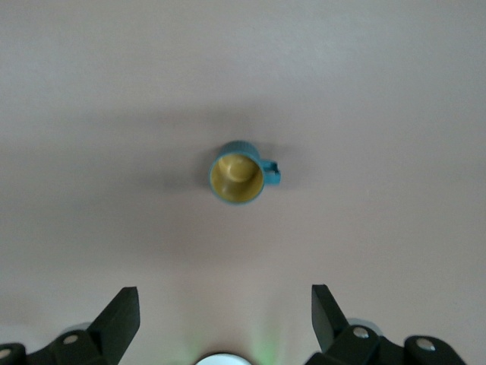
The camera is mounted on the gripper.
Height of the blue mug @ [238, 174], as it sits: 0.057m
